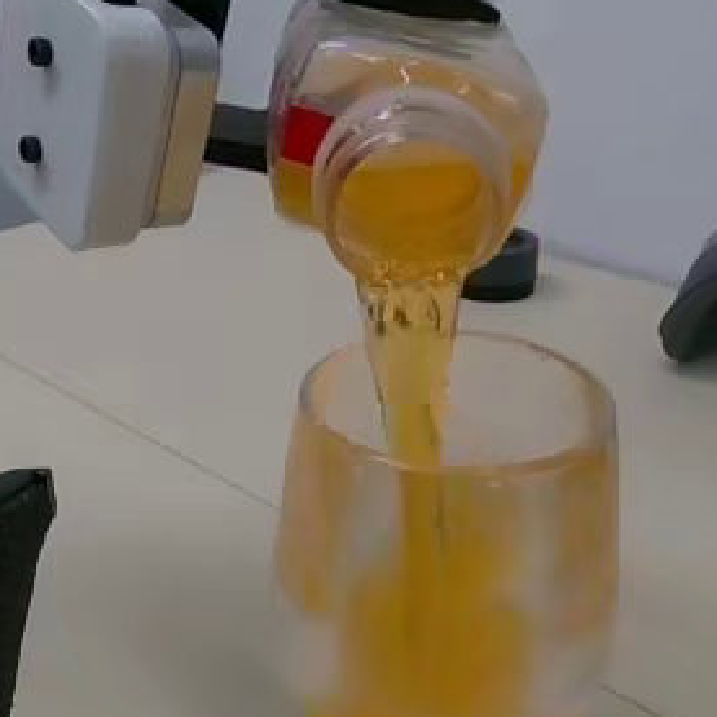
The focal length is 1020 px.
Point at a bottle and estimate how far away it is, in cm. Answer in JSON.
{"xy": [405, 117], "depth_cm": 18.9}
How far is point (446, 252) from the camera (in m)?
0.199
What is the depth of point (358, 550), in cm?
17.0
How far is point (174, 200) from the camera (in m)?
0.212
